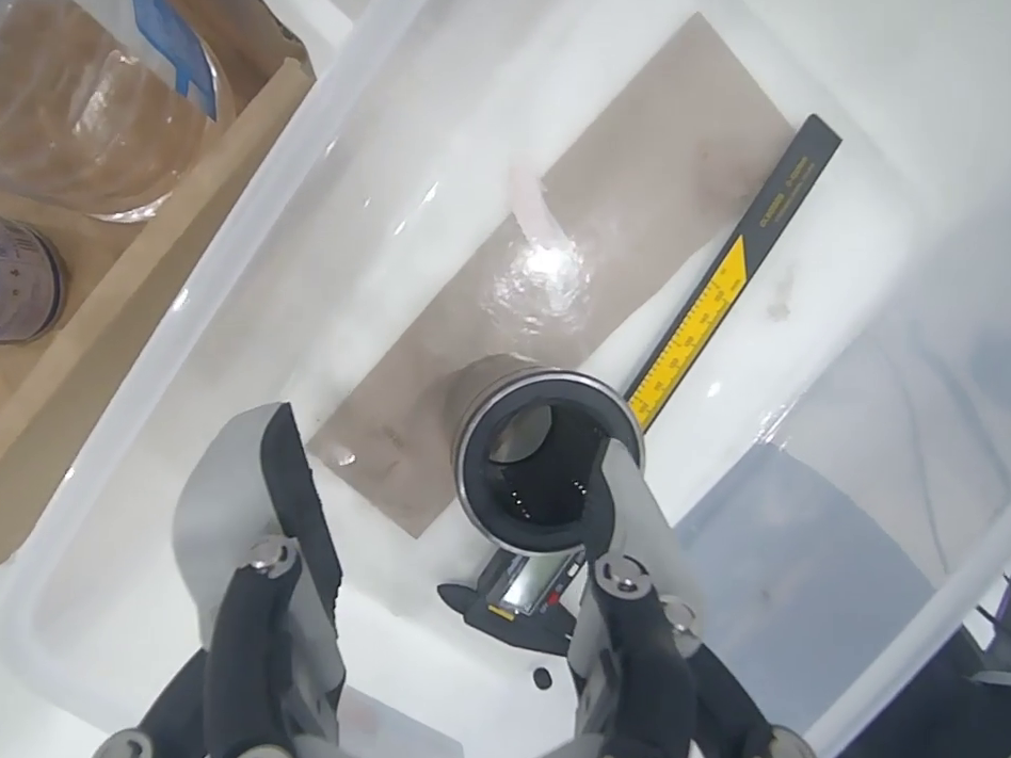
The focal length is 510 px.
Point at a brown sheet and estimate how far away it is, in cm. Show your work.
Location: (683, 150)
Endpoints: (345, 480), (750, 78)
Size in the image = √((750 - 345)² + (480 - 78)²) = 571 px
Real size ≈ 21.4 cm
Depth = focal length × real size / size in the image = 510 × 21.4 / 571 = 19.1 cm
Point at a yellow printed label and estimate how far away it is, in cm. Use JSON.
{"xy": [692, 334], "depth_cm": 19.1}
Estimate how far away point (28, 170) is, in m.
0.107
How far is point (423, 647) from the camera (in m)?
0.223
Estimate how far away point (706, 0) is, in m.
0.173
